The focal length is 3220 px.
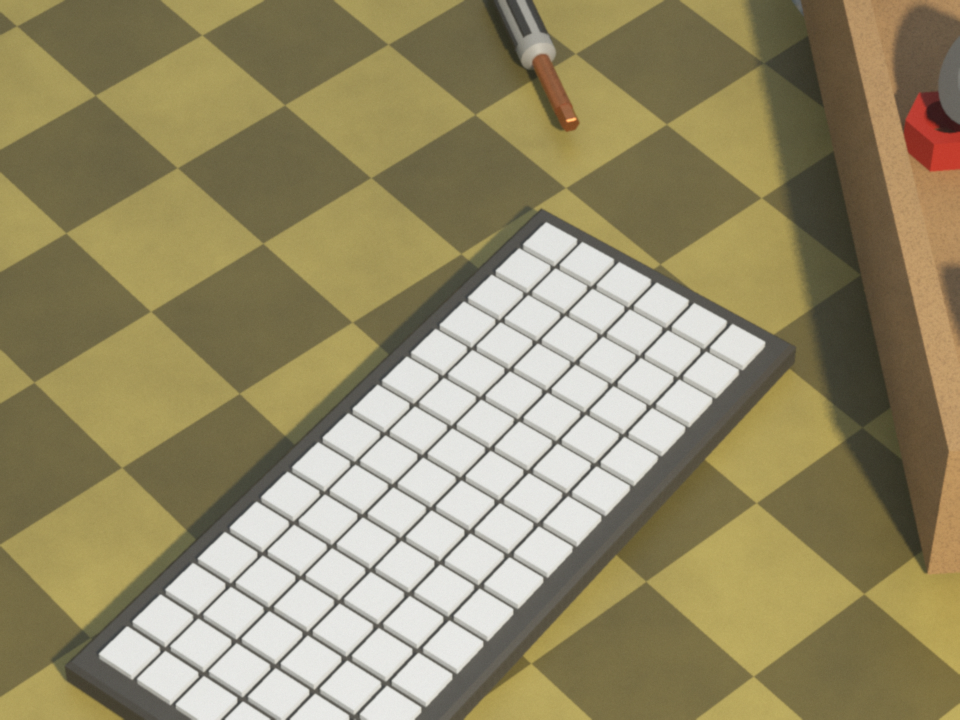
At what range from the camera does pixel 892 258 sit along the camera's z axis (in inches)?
50.58

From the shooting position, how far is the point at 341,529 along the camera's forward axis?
4.094 ft

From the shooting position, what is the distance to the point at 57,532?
1.27m

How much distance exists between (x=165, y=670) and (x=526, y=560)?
0.476ft

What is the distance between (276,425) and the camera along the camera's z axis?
130.5 cm

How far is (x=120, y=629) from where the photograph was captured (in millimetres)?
1220

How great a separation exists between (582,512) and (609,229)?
0.558 ft

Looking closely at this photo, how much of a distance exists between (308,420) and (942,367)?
10.23 inches

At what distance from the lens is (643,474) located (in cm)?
126.9

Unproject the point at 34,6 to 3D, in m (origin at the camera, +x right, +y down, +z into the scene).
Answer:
(-0.203, -0.161, 1.470)

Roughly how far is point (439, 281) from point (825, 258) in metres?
0.16

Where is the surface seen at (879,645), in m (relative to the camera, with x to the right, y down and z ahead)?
(0.153, 0.109, 1.233)

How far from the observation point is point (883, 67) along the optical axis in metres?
1.33

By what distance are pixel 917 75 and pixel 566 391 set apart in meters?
0.25

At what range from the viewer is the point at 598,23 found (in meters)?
1.46

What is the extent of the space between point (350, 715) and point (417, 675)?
0.097 feet

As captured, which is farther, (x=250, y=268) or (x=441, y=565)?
(x=250, y=268)

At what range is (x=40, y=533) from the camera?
1.27m

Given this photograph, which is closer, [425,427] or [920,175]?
[425,427]

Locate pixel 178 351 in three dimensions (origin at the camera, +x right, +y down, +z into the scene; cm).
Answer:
(-12.5, -0.4, 133.1)
